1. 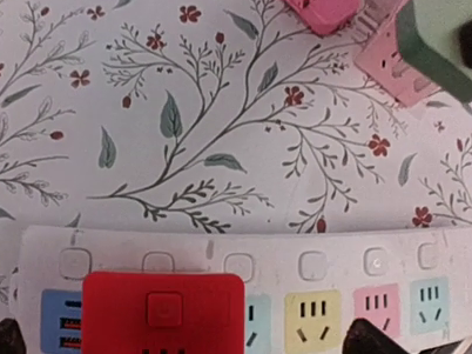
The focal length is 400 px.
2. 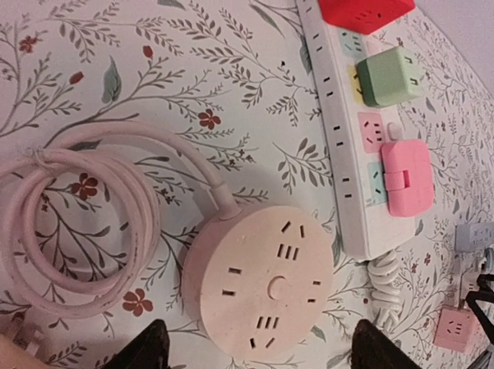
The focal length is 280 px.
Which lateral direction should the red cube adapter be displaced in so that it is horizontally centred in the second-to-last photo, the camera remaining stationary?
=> right
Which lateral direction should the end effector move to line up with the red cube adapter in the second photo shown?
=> right
